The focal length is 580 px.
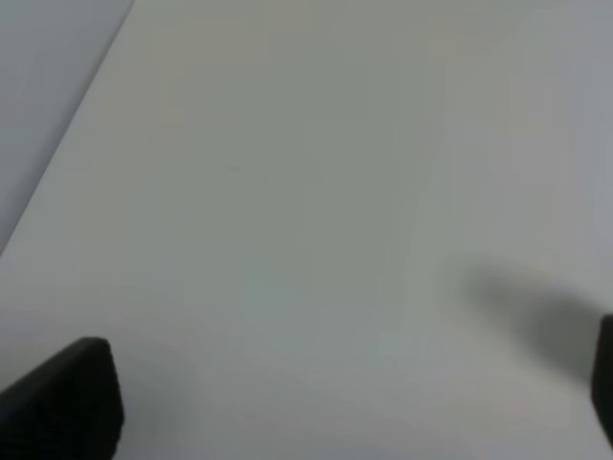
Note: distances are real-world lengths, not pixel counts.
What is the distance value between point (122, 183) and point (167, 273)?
100mm

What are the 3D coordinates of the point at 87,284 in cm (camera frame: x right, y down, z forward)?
(-15.5, 4.1, 41.6)

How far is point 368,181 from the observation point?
0.47m

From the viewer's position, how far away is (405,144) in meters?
0.50

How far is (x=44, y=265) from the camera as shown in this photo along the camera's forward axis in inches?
16.77

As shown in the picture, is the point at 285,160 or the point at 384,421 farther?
the point at 285,160

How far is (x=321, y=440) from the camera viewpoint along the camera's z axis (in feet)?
1.14

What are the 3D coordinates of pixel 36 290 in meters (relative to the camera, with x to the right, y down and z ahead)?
(-0.189, 0.045, 0.413)

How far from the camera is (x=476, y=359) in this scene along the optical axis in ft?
1.24

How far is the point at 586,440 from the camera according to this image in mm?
345

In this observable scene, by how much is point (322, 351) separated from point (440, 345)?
0.08 m

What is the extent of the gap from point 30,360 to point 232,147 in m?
0.23

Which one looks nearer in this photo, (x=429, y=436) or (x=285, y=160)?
(x=429, y=436)

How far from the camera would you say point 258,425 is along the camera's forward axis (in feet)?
1.16

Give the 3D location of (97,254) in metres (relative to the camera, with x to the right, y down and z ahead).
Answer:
(-0.154, 0.021, 0.432)

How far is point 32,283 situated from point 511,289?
13.33 inches

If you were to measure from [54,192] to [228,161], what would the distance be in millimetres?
140

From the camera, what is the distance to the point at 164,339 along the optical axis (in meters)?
0.39

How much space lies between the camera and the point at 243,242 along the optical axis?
17.20 inches

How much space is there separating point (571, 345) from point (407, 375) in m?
0.11
